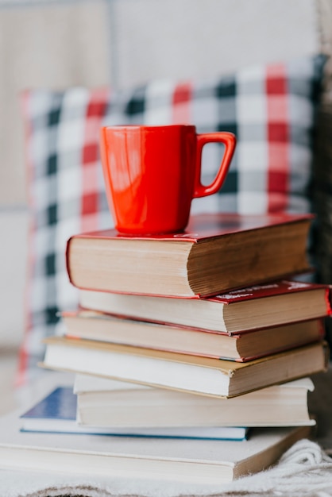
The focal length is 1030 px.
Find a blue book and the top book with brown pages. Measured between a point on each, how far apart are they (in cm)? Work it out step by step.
Blue book: pixel (66, 421), depth ≈ 89.7 cm
Top book with brown pages: pixel (193, 256), depth ≈ 84.6 cm
Gap in the image plane ≈ 18.1 cm
Depth gap = 89.7 - 84.6 = 5.1 cm
Distance = √(gap in the image plane² + depth gap²) = √(18.1² + 5.1²) = 18.8 cm
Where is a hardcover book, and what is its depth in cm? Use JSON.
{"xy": [182, 365], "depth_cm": 86.2}
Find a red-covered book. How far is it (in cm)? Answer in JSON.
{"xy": [191, 337], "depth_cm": 87.5}
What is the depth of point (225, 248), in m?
0.877
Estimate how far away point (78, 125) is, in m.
1.214
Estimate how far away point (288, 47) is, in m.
1.334
